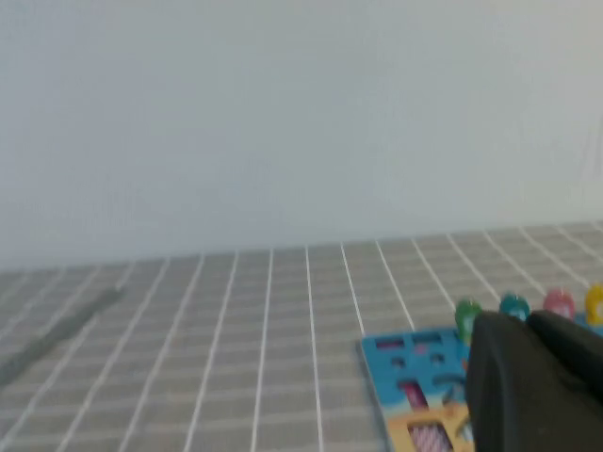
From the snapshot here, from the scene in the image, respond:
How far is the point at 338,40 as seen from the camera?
27.13 inches

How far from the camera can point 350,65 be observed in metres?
0.700

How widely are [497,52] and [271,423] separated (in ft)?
1.707

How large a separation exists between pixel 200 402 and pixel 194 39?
0.431 metres

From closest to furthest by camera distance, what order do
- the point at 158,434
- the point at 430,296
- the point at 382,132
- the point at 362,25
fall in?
1. the point at 158,434
2. the point at 430,296
3. the point at 362,25
4. the point at 382,132

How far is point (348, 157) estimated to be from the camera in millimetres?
745

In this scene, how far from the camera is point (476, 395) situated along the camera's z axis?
4.39 inches

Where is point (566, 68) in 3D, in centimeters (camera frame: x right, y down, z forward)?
(32.4, -20.1, 71.0)

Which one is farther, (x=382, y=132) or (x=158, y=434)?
(x=382, y=132)

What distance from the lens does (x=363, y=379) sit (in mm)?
469

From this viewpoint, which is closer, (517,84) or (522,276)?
(522,276)

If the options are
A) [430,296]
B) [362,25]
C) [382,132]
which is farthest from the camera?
[382,132]

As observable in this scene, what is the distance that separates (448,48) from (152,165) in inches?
15.63

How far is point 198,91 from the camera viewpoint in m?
0.709

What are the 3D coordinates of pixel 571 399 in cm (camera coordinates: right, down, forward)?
(3.6, 2.2, 7.7)

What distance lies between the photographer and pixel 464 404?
0.417m

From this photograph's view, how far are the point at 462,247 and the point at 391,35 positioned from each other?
275 millimetres

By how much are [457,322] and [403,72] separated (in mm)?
341

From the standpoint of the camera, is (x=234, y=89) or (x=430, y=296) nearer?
(x=430, y=296)

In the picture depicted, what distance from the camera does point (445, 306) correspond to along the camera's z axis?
57.6 centimetres

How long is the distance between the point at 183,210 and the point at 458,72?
1.292ft

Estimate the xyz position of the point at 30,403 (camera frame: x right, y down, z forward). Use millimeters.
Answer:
(-232, 147, 493)

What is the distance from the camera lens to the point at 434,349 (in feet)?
1.615
